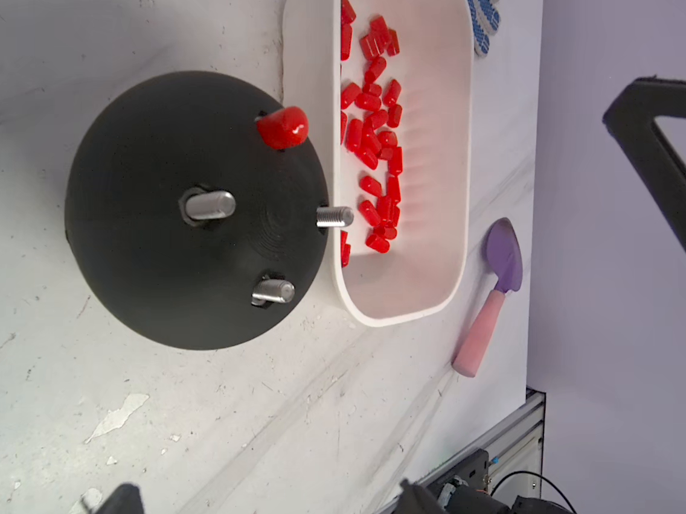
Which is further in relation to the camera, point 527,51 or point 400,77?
point 527,51

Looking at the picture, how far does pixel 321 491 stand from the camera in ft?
1.131

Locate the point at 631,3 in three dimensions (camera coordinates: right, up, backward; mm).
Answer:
(373, 313, -627)

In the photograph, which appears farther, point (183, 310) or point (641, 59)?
point (641, 59)

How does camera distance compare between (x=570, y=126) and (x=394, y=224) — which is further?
(x=570, y=126)

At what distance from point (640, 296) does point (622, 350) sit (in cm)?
7.8

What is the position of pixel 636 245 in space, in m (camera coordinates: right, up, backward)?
(0.397, 0.012, -0.642)

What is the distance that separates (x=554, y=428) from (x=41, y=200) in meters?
0.795

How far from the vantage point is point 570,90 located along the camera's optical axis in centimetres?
67.8

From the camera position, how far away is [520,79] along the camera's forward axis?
598mm

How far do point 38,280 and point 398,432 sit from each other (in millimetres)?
358

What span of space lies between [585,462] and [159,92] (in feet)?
2.641

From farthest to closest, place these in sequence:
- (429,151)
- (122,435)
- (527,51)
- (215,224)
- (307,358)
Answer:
1. (527,51)
2. (429,151)
3. (307,358)
4. (122,435)
5. (215,224)

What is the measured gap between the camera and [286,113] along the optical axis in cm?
14.2

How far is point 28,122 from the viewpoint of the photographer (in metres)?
0.180

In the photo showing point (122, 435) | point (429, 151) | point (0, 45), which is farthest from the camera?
point (429, 151)

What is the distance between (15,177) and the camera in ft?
0.578

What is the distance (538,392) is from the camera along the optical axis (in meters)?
0.737

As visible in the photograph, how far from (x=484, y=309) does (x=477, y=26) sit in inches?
11.82

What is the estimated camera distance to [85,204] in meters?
0.138

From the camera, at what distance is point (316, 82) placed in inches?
10.18

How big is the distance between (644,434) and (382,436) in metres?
0.466

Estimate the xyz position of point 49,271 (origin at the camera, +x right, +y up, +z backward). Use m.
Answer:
(-0.151, -0.007, -0.188)
